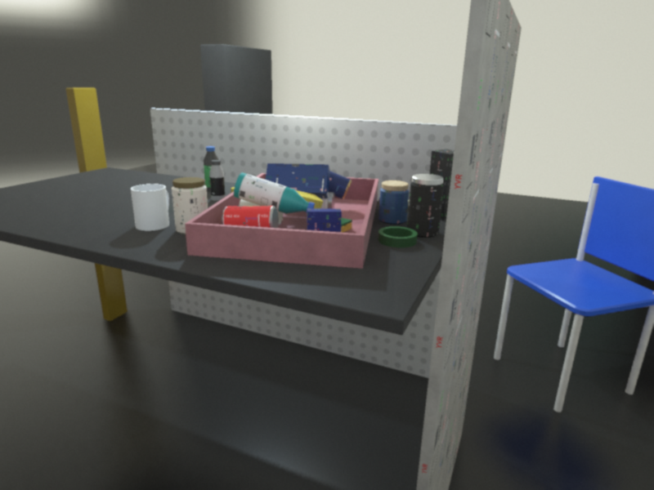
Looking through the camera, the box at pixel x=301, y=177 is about 1.35 metres away.
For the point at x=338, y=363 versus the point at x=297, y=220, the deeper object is the point at x=338, y=363.
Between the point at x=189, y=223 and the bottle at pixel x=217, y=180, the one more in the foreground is the point at x=189, y=223.
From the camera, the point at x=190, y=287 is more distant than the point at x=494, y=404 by 0.59 metres.
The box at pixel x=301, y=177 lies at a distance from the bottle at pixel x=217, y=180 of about 0.32 metres.
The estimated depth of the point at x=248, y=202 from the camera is 1.25 metres.
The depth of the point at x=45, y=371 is 2.02 metres.
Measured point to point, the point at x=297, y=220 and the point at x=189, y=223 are 0.36 metres apart.
